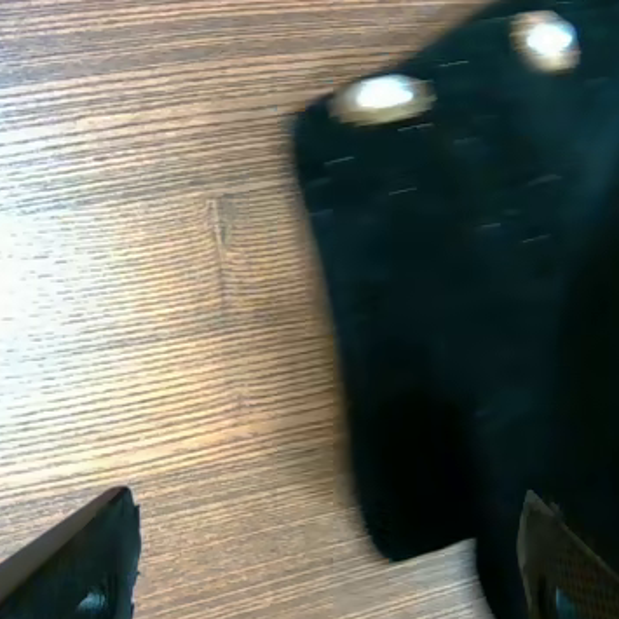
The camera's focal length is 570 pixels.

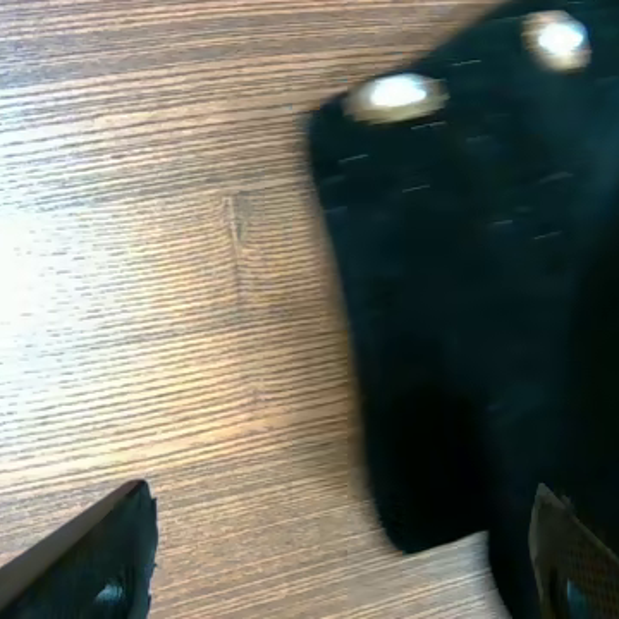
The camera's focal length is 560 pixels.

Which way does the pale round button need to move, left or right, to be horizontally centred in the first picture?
left
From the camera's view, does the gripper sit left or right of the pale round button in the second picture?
left
